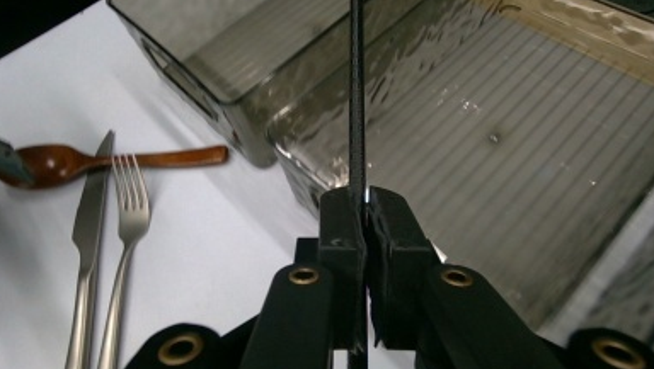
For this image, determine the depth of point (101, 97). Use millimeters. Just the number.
331

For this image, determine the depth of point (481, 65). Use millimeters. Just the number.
295

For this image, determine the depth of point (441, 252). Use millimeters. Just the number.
227

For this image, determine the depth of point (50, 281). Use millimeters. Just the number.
252

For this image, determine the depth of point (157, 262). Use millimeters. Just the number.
250

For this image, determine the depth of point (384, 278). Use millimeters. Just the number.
74

